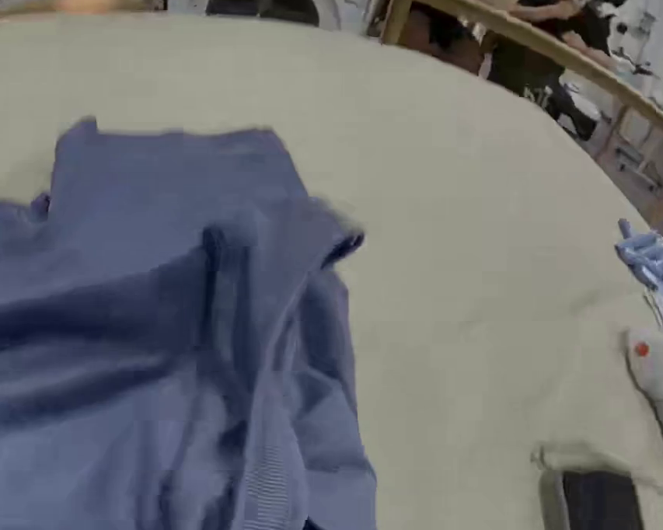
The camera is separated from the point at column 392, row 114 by 52.8 centimetres.
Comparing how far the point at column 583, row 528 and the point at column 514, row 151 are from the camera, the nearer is the point at column 583, row 528.
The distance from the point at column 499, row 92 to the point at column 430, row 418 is 93.9 centimetres.
